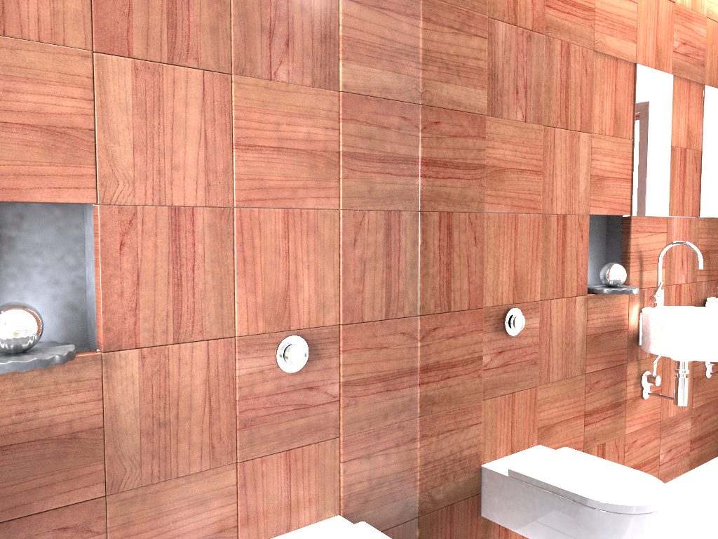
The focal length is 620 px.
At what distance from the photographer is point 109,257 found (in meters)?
1.34

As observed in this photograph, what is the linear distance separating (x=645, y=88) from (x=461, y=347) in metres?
0.82

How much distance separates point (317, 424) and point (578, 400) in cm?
68

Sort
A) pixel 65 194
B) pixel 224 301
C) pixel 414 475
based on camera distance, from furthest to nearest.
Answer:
1. pixel 414 475
2. pixel 224 301
3. pixel 65 194

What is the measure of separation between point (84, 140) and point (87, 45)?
196 millimetres

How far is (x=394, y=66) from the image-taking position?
5.86ft

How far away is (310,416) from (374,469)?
296 millimetres

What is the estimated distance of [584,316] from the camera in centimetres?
146

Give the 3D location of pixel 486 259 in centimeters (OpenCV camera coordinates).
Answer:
(35, -3, 168)

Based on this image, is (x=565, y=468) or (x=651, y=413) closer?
(x=651, y=413)

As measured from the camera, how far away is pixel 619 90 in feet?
4.48

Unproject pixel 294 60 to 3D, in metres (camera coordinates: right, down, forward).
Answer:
(-0.16, -0.54, 1.59)

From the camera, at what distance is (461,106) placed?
1.73m

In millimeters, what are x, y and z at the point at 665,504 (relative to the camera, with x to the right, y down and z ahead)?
(652, 499, 1324)

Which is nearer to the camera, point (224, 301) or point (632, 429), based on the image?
point (632, 429)

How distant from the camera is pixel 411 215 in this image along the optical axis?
186 centimetres

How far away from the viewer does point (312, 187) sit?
64.8 inches

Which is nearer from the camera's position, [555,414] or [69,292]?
[69,292]

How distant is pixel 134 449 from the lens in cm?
140

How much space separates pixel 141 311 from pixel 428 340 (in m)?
0.86

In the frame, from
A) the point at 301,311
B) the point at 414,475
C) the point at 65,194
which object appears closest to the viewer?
the point at 65,194

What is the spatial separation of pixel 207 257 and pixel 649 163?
101cm

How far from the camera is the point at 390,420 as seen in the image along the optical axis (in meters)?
1.85
